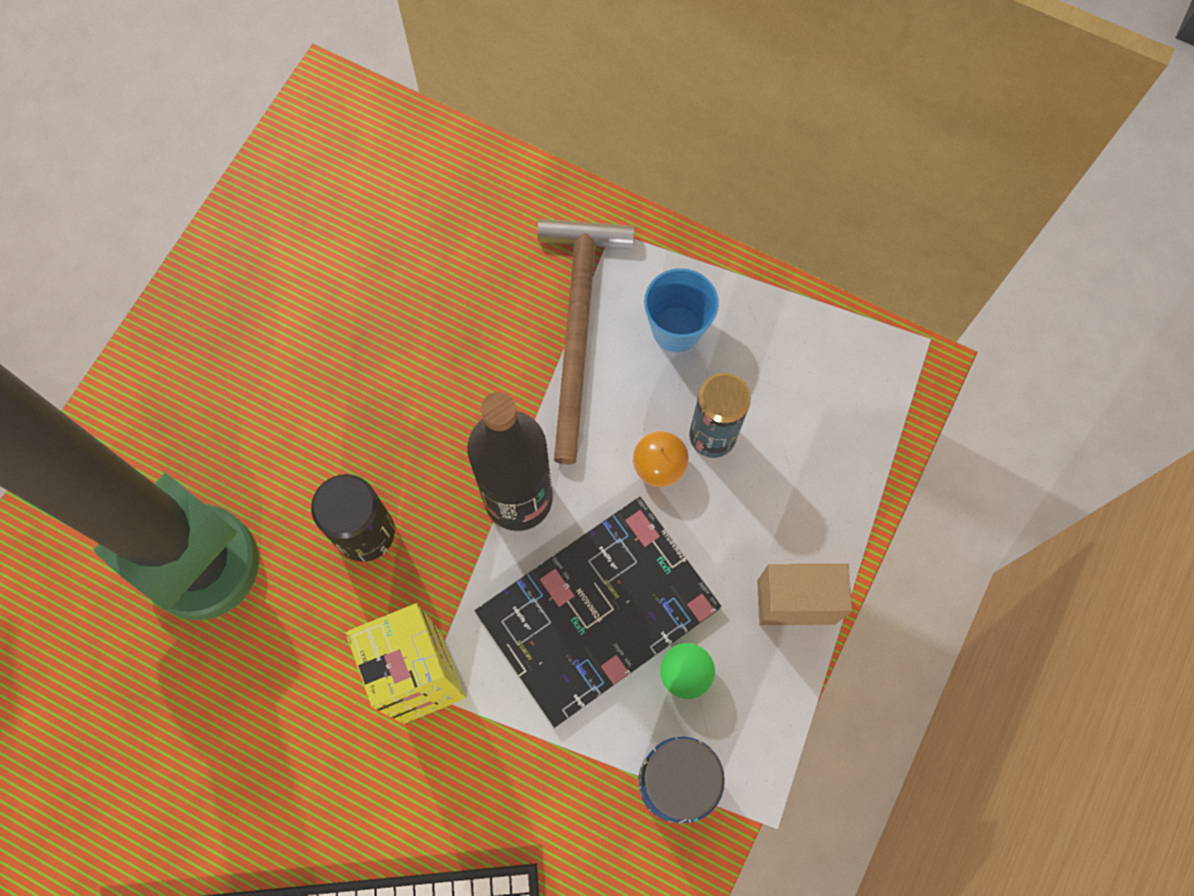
### How far does the box @ 804,593 lie from the point of view of this shot in metres? Answer in JSON.
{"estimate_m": 1.22}

### Please report the distance between the lens and the bottle @ 510,464. I need it in metres. Answer in JSON.
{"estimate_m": 1.12}

### Does the hammer @ 578,317 lie beyond 3m of the camera? Answer in JSON.
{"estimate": false}

### How far is the box @ 804,593 away from the hammer @ 578,317 in metres? Answer in JSON.
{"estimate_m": 0.40}

